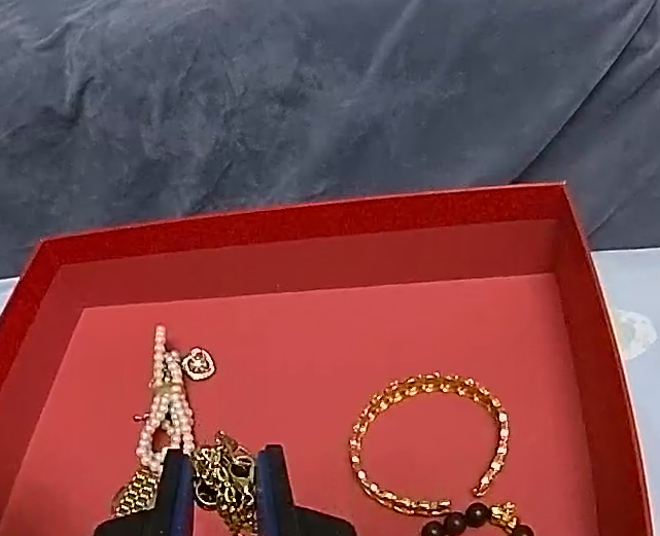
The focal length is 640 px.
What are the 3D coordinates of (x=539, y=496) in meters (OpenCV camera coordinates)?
(0.075, 0.077, 0.202)

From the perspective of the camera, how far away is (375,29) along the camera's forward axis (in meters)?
0.629

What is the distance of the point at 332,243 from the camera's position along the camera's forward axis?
0.271m

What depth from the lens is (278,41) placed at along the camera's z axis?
2.124ft

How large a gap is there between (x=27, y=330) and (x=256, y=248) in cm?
11.1

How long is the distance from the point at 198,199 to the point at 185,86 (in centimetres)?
14.0

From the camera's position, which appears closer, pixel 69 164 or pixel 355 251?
pixel 355 251

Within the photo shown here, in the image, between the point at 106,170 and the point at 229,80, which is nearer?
the point at 229,80

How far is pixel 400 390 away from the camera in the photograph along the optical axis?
0.242 m

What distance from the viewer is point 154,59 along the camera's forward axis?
66.7 cm

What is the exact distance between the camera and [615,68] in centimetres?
61.0

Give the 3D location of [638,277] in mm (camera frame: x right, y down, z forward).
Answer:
(145, 3, 271)

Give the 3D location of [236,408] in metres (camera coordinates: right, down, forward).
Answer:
(-0.037, 0.057, 0.251)

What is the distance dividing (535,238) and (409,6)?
17.15 inches

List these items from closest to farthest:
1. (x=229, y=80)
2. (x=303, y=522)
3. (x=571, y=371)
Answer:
(x=303, y=522) < (x=571, y=371) < (x=229, y=80)

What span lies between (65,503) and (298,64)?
0.535 metres

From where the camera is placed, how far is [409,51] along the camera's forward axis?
63.3 cm

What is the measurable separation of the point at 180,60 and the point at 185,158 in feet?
0.391

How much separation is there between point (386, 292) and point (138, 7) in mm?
557

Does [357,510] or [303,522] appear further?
[357,510]

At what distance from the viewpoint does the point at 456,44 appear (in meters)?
0.622

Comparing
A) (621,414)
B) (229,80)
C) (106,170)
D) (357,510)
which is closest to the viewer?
(621,414)

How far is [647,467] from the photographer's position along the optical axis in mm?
206
